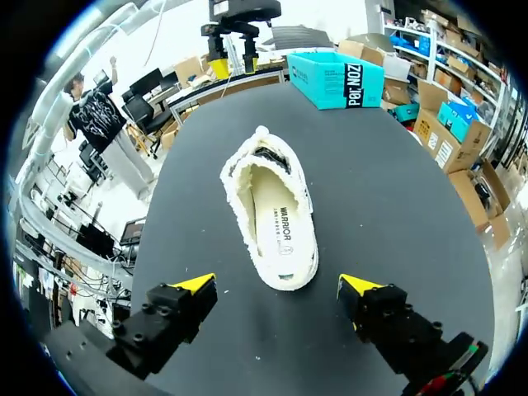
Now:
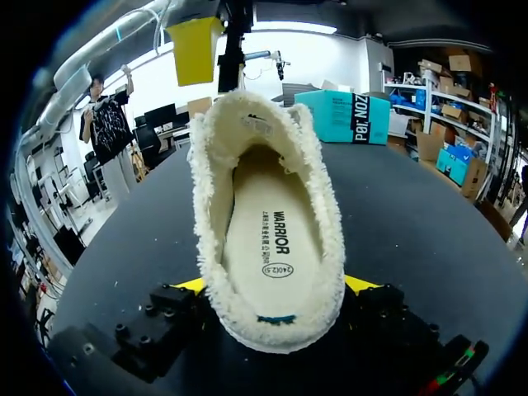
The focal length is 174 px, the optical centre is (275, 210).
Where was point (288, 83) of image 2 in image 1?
[278, 26]
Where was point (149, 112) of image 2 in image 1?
[134, 84]
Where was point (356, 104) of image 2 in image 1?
[349, 73]
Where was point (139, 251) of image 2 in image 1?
[193, 241]
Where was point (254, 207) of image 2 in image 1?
[267, 206]
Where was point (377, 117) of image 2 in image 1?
[370, 84]
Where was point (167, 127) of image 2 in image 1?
[156, 91]
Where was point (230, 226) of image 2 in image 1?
[256, 223]
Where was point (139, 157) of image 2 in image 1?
[133, 128]
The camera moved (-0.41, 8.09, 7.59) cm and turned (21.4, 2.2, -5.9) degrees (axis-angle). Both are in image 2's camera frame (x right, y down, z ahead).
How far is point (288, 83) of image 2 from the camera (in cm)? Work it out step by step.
Same point in image 1: (278, 26)
Lens distortion: too large to triangulate
Depth ≈ 244.6 cm
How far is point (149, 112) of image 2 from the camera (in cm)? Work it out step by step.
Same point in image 1: (134, 84)
Lens distortion: too large to triangulate
Depth ≈ 199.3 cm
